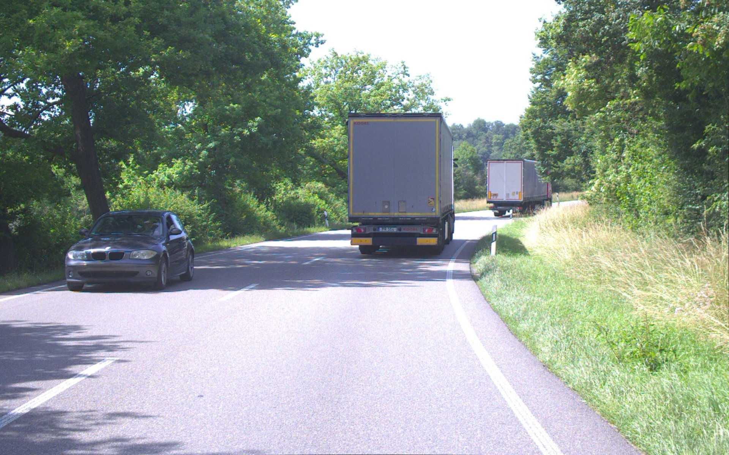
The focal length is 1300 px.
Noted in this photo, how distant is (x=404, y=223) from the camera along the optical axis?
126 ft

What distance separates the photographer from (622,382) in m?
10.3

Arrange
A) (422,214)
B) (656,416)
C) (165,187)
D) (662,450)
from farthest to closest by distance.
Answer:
(165,187), (422,214), (656,416), (662,450)

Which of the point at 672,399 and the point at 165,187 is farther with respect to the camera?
the point at 165,187

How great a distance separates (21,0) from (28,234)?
21.5 ft

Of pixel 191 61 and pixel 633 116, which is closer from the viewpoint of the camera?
pixel 191 61

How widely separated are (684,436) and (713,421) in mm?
231

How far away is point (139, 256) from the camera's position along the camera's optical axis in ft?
77.6

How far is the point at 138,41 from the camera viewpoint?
25505mm

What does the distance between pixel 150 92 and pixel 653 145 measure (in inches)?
634

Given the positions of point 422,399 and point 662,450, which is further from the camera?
point 422,399

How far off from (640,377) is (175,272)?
560 inches

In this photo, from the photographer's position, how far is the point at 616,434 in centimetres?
883

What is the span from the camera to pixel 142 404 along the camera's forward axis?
9.92 meters

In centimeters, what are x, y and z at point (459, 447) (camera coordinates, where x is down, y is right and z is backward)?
(142, 62, -828)

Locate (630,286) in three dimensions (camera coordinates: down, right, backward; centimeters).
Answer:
(107, 454, -2201)

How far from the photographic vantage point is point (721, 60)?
1966 centimetres

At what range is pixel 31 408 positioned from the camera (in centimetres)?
965

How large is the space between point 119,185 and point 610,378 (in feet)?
107

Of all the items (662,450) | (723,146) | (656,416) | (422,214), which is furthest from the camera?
(422,214)

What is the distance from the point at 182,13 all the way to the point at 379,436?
19.7 metres

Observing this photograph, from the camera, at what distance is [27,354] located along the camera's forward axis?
514 inches

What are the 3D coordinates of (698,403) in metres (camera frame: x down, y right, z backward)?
(1.21, 2.26, -8.74)
